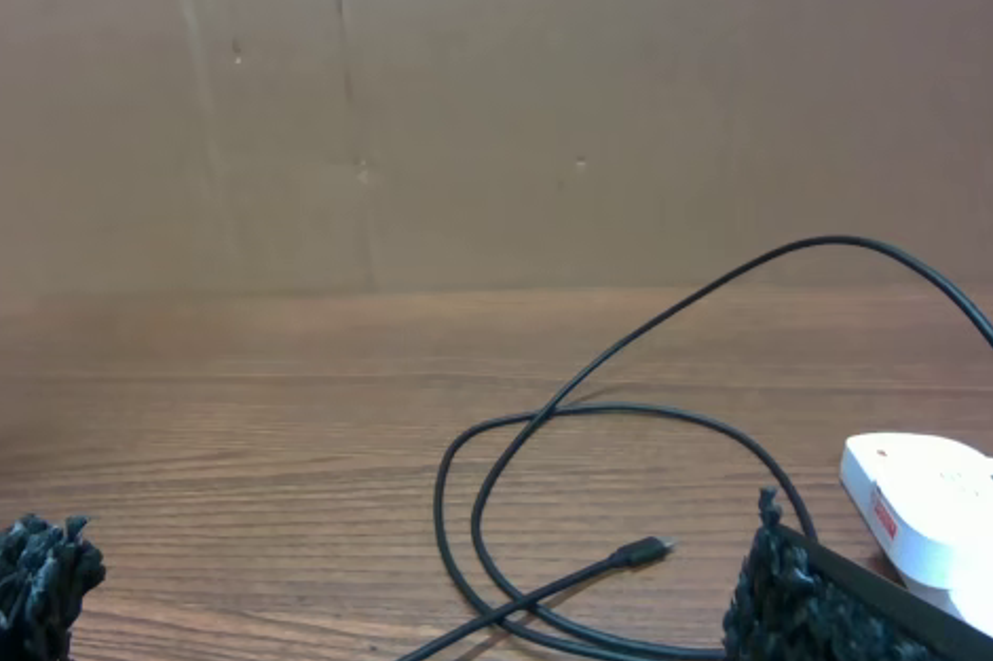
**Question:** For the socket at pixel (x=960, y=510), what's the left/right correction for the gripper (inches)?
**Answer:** It's 8.4 inches right.

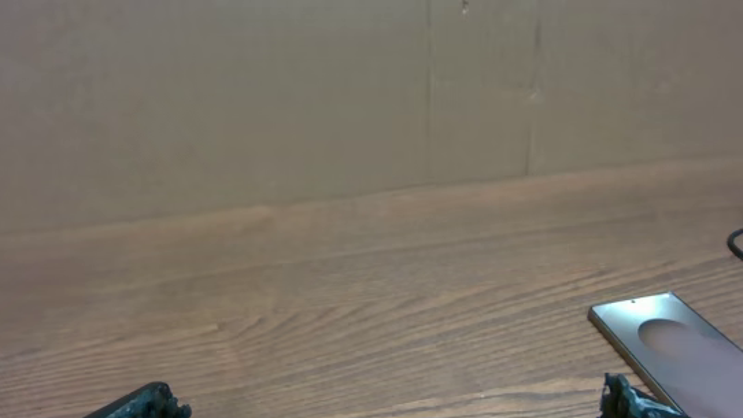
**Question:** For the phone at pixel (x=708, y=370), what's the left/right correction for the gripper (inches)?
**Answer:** It's 8.7 inches right.

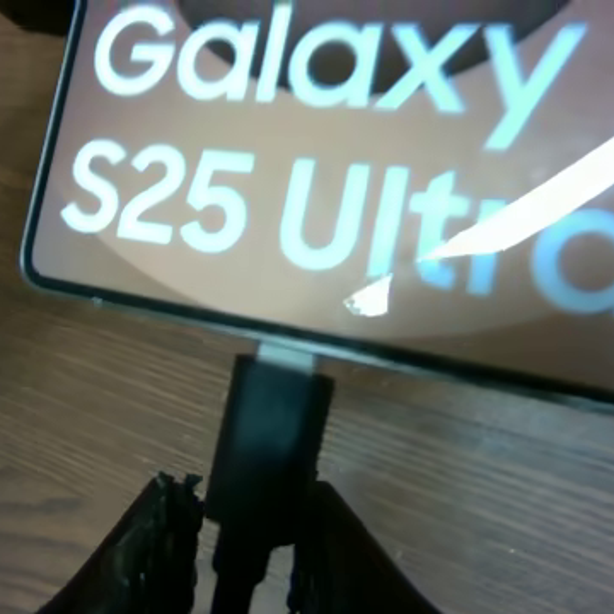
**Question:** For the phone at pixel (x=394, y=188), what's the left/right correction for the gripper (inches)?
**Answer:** It's 0.6 inches right.

